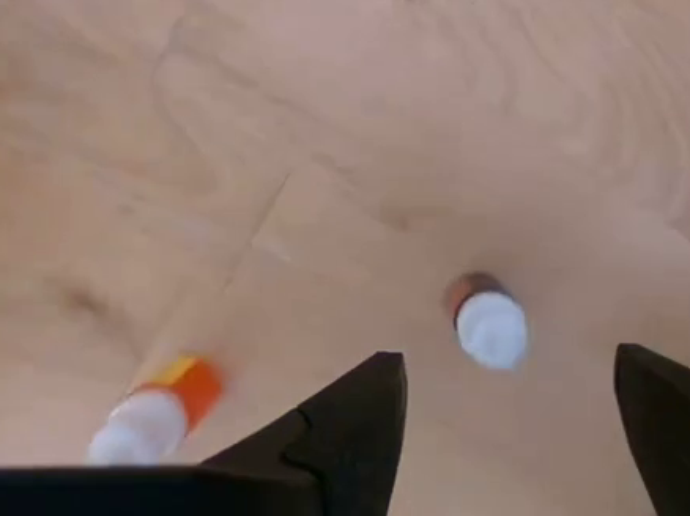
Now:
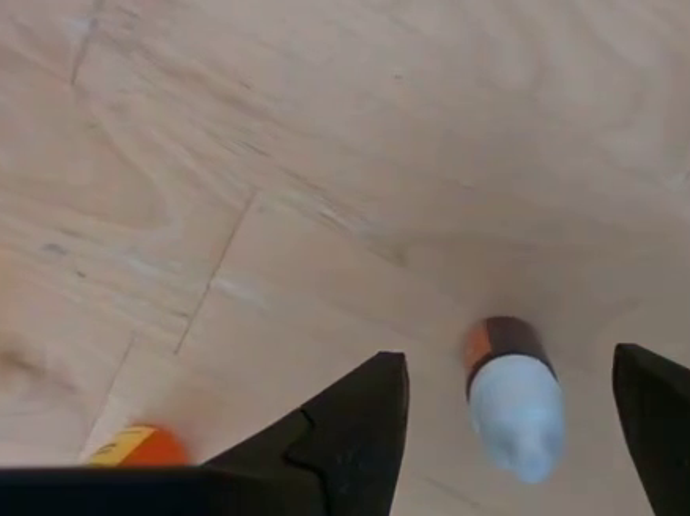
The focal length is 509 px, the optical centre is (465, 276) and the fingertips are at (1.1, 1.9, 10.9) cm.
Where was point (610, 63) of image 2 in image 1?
[559, 84]
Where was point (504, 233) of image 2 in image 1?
[480, 207]
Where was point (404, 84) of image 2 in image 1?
[406, 92]
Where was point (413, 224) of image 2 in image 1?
[412, 199]
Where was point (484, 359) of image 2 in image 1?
[465, 298]
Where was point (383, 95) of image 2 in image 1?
[391, 100]
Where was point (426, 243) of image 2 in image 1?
[422, 214]
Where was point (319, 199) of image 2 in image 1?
[340, 178]
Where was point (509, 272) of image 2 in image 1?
[484, 237]
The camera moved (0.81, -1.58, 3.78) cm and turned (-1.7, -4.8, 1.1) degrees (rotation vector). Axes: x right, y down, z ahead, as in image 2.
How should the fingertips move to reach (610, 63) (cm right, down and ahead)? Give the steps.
Same point in image 1: (559, 84)
Lens distortion: small
Corrected for the turn = (559, 84) rotated by (1.7, 4.8, -1.1) degrees = (601, 60)
Parallax in x = 601 - 610 = -9 px, too small to triangulate
Depth ≈ 11.1 cm
Right of the camera = (x - centre x) × depth / focal length = (610 - 465) × 11.1 / 509 = 3.2 cm
Down from the camera = (y - centre y) × depth / focal length = (63 - 276) × 11.1 / 509 = -4.6 cm
Offset = (right, down, depth) - fingertips = (3.2, -4.6, 11.1) - (1.1, 1.9, 10.9) = (2.1, -6.5, 0.2) cm
Between the fingers? no
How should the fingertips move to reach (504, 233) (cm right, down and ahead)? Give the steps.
Same point in image 1: (480, 207)
Lens distortion: small
Corrected for the turn = (480, 207) rotated by (1.7, 4.8, -1.1) degrees = (522, 190)
Parallax in y = 190 - 233 = -43 px
Pixels from centre = 190 - 276 = -86 px
Depth = (focal length × move down - pixels from centre × move ahead) / parallax = (509 × (-1.58) - (-86) × 3.78) / (-43) = (-804.22 - (-325.08)) / (-43) = -479.14 / (-43) = 11.1 cm
Right of the camera = (x - centre x) × depth / focal length = (504 - 465) × 11.1 / 509 = 0.9 cm
Down from the camera = (y - centre y) × depth / focal length = (233 - 276) × 11.1 / 509 = -0.9 cm
Offset = (right, down, depth) - fingertips = (0.9, -0.9, 11.1) - (1.1, 1.9, 10.9) = (-0.2, -2.8, 0.2) cm
Between the fingers? no
